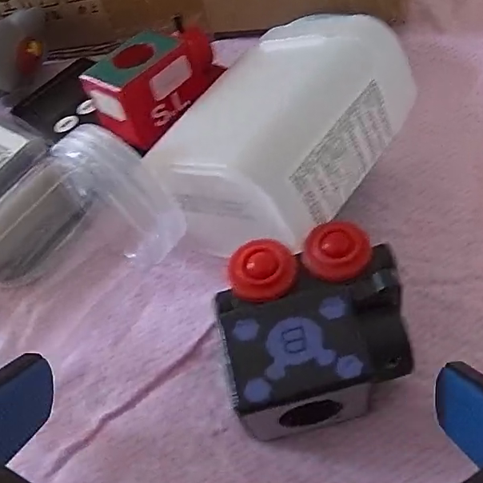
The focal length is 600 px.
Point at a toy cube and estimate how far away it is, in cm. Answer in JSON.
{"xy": [313, 328], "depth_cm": 15.1}
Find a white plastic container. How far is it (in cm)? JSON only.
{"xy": [268, 155], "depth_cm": 16.7}
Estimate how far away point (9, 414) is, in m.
0.108
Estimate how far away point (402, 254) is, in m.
0.192
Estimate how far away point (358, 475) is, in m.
0.149
